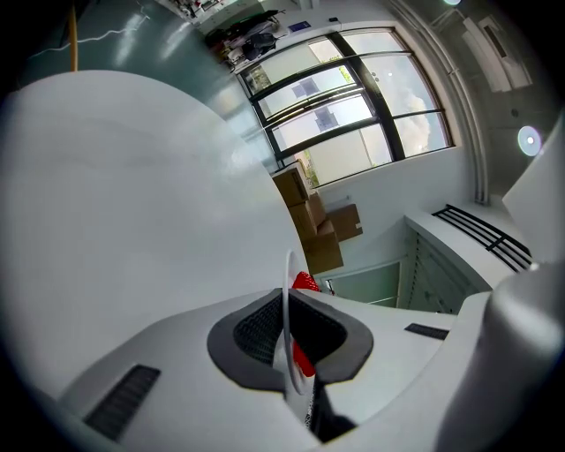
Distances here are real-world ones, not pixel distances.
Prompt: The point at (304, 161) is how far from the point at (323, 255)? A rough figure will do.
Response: About 7 ft

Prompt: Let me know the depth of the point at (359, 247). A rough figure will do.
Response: About 9 ft

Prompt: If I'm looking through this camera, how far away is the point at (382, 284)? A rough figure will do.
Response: About 10 ft

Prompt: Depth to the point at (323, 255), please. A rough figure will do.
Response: About 9 ft

